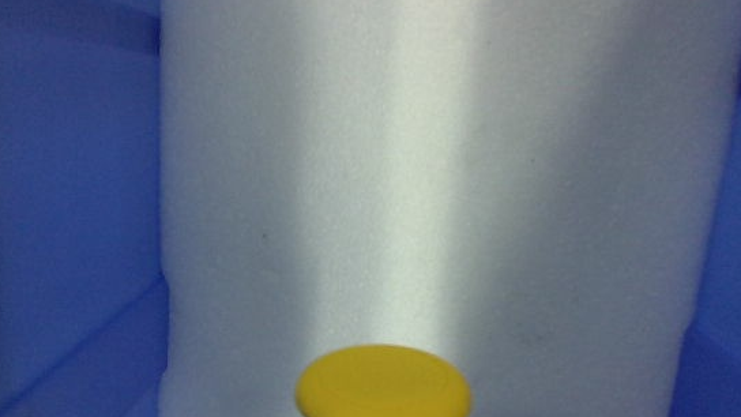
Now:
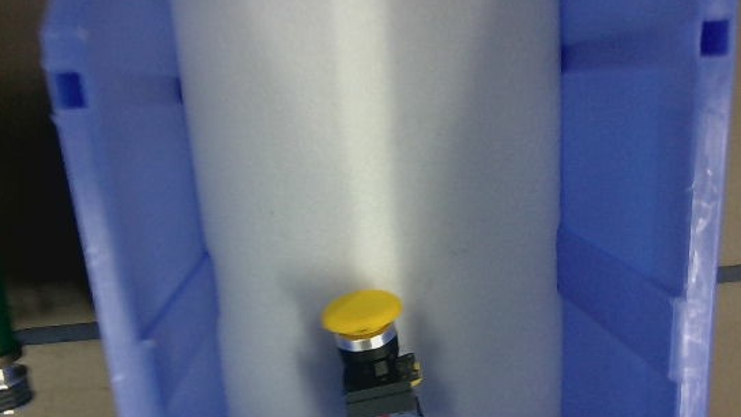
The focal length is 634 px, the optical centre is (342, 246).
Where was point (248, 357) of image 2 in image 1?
out of view
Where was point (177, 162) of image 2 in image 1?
[128, 140]
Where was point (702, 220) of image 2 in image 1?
out of view
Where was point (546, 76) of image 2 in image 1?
[713, 100]
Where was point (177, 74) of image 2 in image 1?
[158, 10]
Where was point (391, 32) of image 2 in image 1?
out of view
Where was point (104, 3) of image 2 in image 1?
out of view
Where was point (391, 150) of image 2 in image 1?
[456, 173]
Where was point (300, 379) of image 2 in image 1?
out of view
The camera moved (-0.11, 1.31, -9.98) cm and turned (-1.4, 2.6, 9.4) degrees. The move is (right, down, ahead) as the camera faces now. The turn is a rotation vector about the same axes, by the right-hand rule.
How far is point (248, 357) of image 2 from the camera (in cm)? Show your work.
Match in image 1: out of view, so can't triangulate
Estimated depth ≈ 32.3 cm
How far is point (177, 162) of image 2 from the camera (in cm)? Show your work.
Match in image 1: (128, 140)
Lens distortion: small
Corrected for the turn = (128, 140) rotated by (1.4, -2.6, -9.4) degrees = (79, 162)
Parallax in x = 79 - 177 = -98 px
Pixels from centre = 79 - 342 = -263 px
Depth = (focal length * move right - pixels from centre * move ahead) / parallax = (634 * (-0.11) - (-263) * (-9.98)) / (-98) = (-69.74 - 2624.74) / (-98) = -2694.48 / (-98) = 27.5 cm
